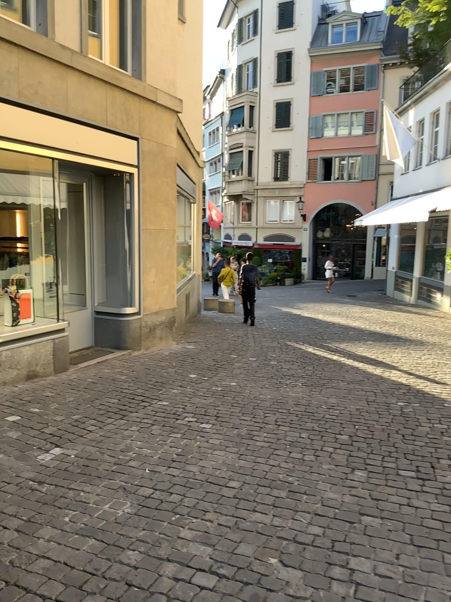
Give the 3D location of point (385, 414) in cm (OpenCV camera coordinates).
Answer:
(142, 106, 442)

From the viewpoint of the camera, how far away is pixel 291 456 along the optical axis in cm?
345

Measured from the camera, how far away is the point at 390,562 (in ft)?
7.38

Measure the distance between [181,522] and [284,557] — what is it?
0.57 metres

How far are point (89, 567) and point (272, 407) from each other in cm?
262

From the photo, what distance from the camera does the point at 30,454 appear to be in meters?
3.39

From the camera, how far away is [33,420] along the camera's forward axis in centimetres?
400

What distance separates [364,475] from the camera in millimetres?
3172

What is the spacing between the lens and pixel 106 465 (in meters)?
3.22

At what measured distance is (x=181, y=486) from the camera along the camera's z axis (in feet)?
9.68

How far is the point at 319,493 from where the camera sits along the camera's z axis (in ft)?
9.50

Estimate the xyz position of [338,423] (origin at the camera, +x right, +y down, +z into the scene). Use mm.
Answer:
(950, 1076, 4164)

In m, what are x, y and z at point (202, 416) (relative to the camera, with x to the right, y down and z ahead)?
(-0.19, 1.04, 4.27)

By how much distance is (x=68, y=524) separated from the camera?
252 cm
